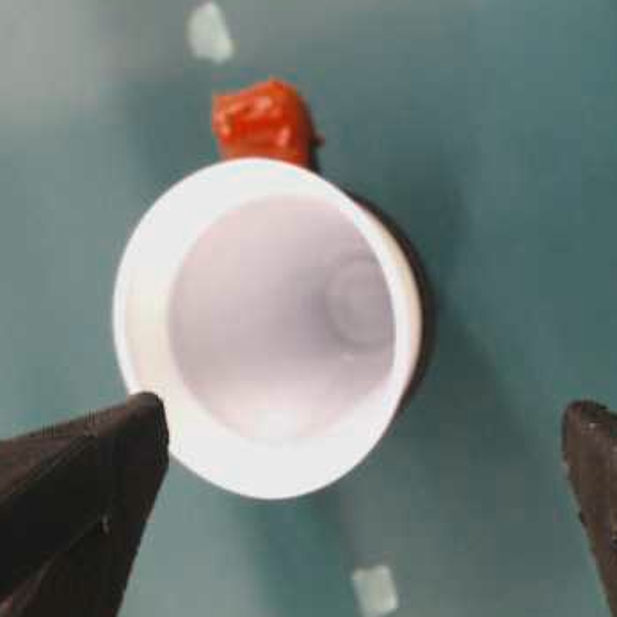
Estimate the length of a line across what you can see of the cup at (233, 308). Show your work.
Actual span ≈ 7.9 cm
Opposite edges: (128, 238), (394, 416)
Apparent span = √((394 − 128)² + (416 − 238)²) = 320 px
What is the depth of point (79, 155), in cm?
35.7
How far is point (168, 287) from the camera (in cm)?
29.1
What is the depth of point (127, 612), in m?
0.374
